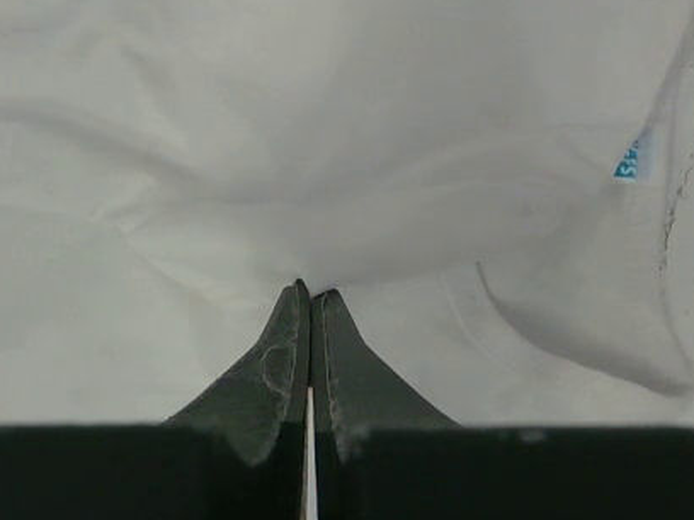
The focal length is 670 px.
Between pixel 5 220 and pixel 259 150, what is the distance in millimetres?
129

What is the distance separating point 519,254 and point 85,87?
8.22 inches

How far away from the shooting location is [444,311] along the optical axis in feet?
0.91

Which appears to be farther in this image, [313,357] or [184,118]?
[184,118]

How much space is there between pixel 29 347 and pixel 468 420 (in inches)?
7.88

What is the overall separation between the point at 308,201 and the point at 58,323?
5.11 inches

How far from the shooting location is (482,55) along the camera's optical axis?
27.0 cm

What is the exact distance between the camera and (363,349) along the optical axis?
10.8cm

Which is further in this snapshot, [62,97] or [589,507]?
[62,97]

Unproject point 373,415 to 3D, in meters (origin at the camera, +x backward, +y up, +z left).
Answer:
(-0.082, -0.019, -0.003)

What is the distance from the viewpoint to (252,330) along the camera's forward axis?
289 mm

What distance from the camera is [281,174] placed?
0.29 meters

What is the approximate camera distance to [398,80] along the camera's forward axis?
276 millimetres

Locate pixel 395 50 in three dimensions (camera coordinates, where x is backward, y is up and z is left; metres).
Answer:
(-0.277, 0.089, -0.020)

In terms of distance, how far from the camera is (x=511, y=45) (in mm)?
268

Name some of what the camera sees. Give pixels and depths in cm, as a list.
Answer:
- small blue label (626,157): 26.1 cm
- white t-shirt (291,92): 28.4 cm

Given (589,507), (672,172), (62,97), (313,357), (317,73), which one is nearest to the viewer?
(589,507)

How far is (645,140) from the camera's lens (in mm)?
260
